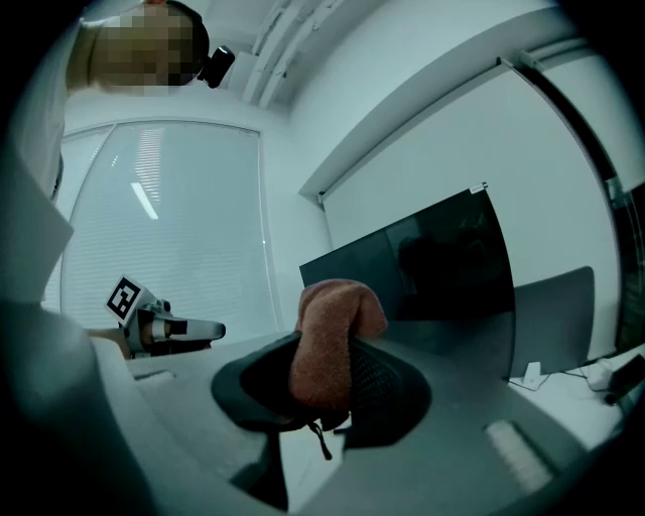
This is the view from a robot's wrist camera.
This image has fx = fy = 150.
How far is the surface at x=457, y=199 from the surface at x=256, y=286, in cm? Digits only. 82.5
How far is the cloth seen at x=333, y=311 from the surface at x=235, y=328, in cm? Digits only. 74.4
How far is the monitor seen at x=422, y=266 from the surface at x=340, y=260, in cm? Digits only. 22.9
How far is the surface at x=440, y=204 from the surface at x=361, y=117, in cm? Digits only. 63.8
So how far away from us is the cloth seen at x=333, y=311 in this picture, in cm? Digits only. 9.6
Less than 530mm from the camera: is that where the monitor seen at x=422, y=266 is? yes
